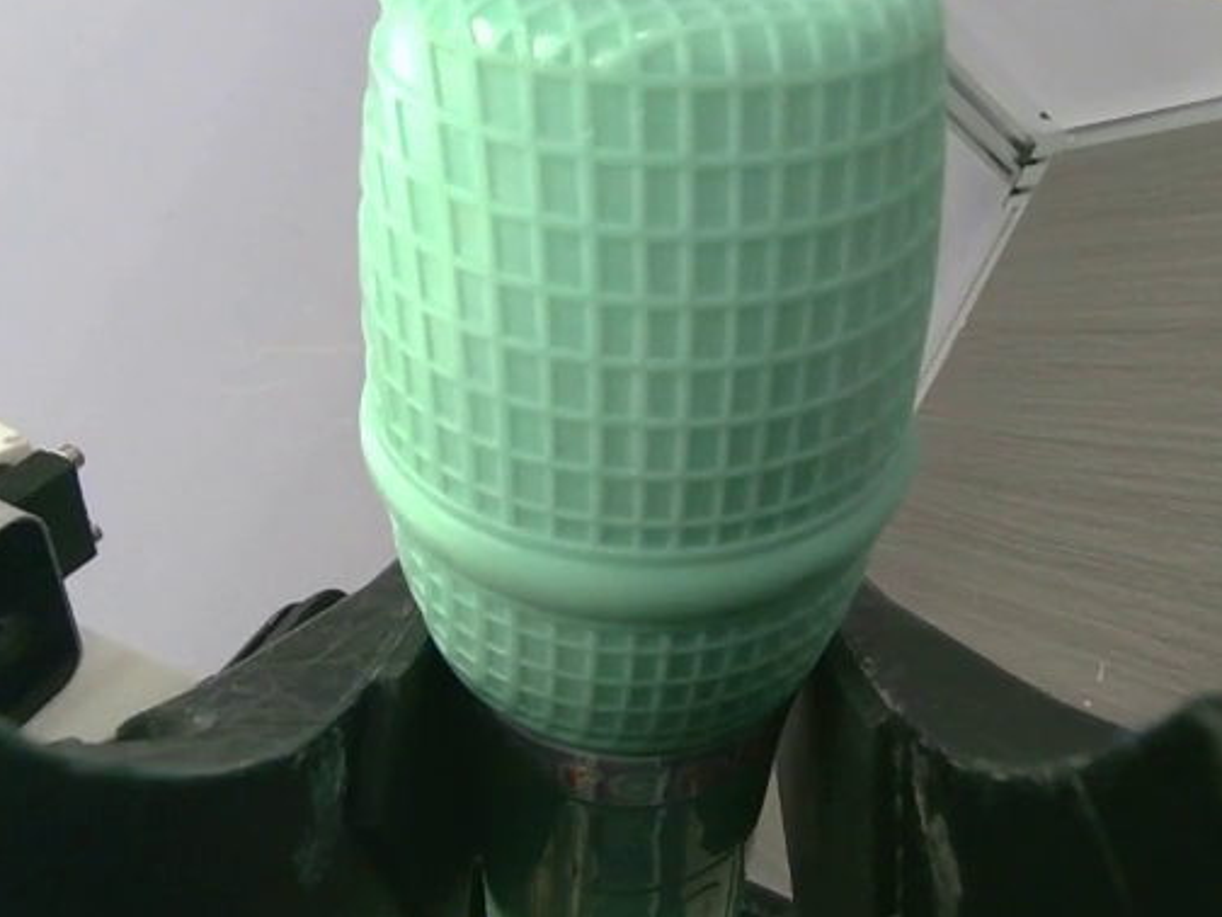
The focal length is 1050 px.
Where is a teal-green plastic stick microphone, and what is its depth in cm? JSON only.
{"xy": [655, 154], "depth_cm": 5.7}
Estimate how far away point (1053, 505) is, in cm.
60.9
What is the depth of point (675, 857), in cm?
10.1
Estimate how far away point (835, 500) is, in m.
0.076
